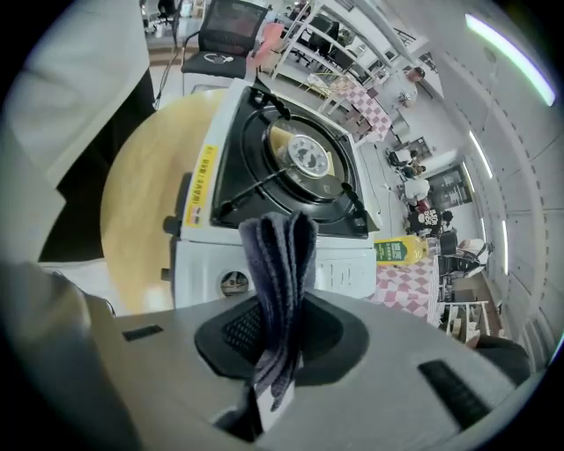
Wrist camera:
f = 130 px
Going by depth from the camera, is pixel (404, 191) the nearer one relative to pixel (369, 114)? No
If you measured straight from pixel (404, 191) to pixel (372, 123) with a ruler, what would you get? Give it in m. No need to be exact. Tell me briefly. Between pixel (404, 191) and pixel (372, 123), the distance is 2.4 m.
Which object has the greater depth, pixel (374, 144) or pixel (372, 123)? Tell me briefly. Ranking pixel (374, 144) and pixel (372, 123) by depth, the farther comes out as pixel (374, 144).
